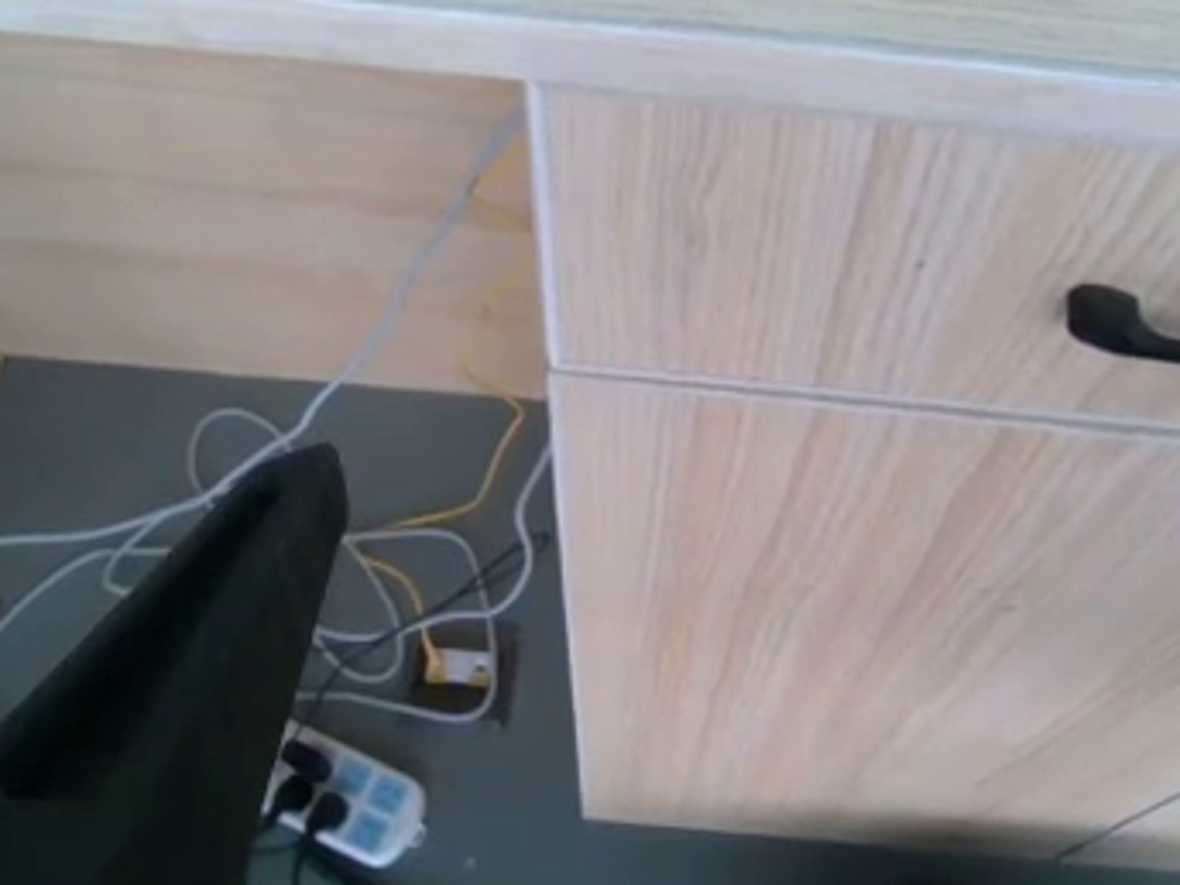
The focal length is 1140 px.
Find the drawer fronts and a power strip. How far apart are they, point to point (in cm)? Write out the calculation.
Drawer fronts: pixel (972, 265), depth ~ 32.6 cm
Power strip: pixel (355, 787), depth ~ 100.6 cm
Difference across the image ~ 49.2 cm
Depth difference = 100.6 - 32.6 = 68.0 cm
Total distance = sqrt(difference across the image**2 + depth difference**2) = sqrt(49.2**2 + 68.0**2) = 83.9 cm
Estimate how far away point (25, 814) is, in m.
0.078
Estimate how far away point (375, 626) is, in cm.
107.9
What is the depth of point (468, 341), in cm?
109.4
